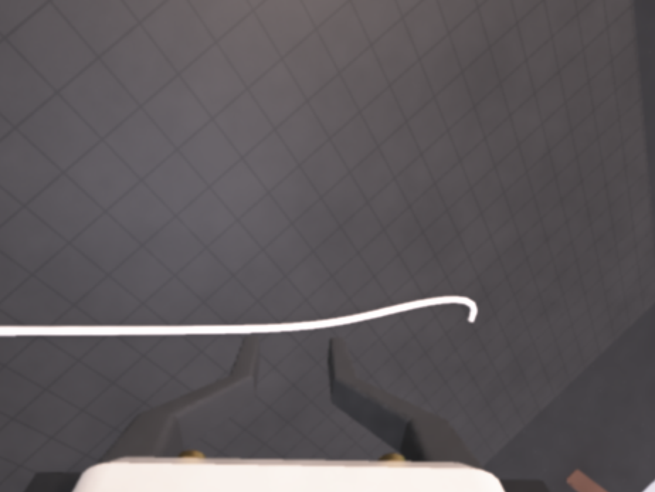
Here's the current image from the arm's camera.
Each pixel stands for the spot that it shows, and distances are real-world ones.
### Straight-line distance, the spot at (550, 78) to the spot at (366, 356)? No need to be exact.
223 mm

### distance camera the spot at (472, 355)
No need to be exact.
321 mm

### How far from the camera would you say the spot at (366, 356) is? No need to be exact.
269 mm

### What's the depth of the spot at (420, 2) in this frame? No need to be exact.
220 mm

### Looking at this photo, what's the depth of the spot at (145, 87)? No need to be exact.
170 mm

